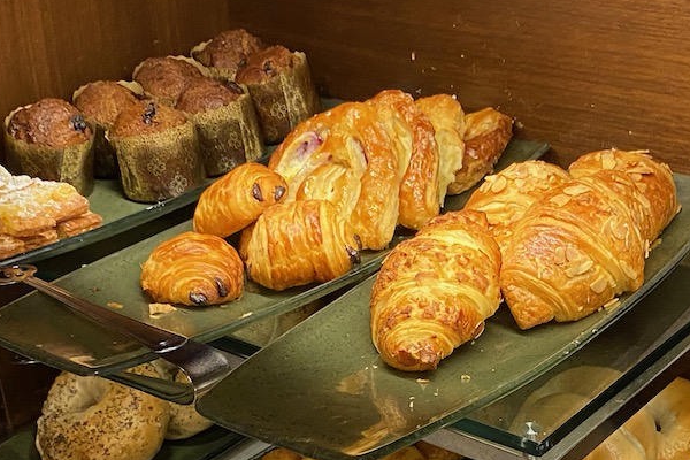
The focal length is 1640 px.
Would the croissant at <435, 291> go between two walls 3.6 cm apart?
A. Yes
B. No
B
